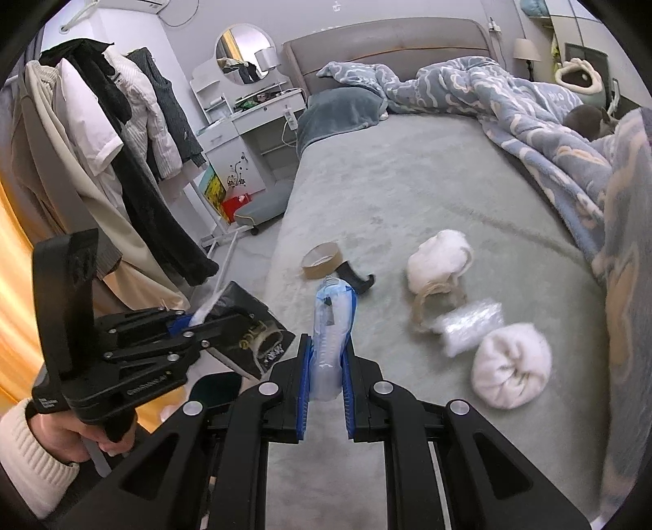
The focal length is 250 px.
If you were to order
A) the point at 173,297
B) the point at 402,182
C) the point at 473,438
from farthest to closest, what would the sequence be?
the point at 173,297, the point at 402,182, the point at 473,438

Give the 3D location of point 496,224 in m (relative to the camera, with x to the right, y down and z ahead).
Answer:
(0.234, -0.069, 0.279)

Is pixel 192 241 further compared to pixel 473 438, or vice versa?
pixel 192 241

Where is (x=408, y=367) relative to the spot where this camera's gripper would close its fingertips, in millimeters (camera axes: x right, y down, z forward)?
(72, 45, 72)

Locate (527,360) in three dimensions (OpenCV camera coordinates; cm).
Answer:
(14.4, 6.1, 12.7)

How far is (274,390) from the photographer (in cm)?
7.5

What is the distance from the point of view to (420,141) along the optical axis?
57.7 centimetres

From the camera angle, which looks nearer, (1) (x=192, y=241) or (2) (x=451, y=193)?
(2) (x=451, y=193)

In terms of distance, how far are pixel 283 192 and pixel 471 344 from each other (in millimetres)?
1505

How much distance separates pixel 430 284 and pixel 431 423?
17.0 centimetres

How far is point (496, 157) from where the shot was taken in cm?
41.2

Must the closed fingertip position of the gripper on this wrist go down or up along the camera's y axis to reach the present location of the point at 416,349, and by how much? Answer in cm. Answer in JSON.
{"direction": "down", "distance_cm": 3.2}

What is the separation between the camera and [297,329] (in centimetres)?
27.6

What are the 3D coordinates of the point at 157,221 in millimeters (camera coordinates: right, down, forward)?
(-470, -149, 575)

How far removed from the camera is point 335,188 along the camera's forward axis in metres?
0.51

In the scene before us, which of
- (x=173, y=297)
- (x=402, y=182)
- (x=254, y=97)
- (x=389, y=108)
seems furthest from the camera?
(x=254, y=97)

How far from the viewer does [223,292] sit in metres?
0.18

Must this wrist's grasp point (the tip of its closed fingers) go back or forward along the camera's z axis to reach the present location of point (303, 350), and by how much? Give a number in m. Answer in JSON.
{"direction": "back", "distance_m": 0.026}

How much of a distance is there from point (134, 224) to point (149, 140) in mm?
504

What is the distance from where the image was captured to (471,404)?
15.6 cm

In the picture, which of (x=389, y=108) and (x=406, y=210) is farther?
(x=389, y=108)

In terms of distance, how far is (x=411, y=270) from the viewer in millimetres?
248

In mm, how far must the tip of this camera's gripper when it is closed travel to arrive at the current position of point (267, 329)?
77

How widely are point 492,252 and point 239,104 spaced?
1.90 metres

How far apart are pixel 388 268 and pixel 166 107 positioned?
3.618ft

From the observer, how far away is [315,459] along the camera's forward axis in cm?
16.6

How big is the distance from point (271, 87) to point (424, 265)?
5.942 feet
